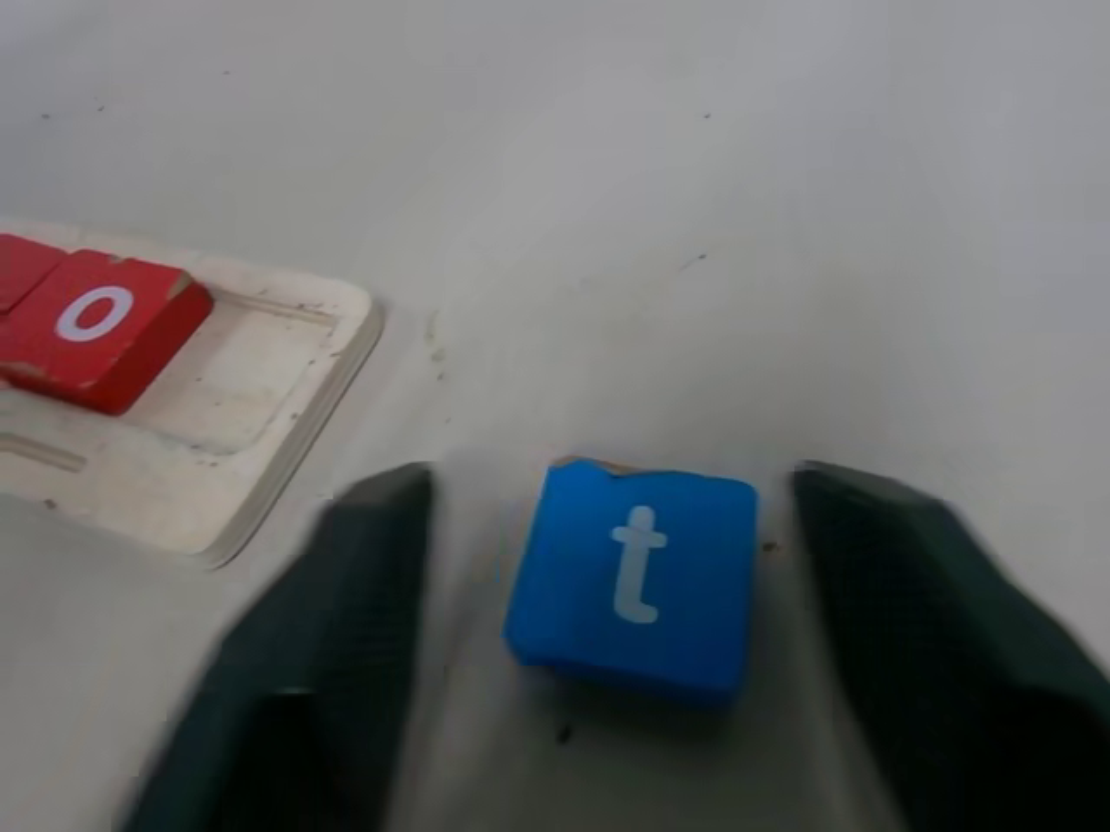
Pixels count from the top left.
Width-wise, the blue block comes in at 30 mm.
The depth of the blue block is 90 mm.
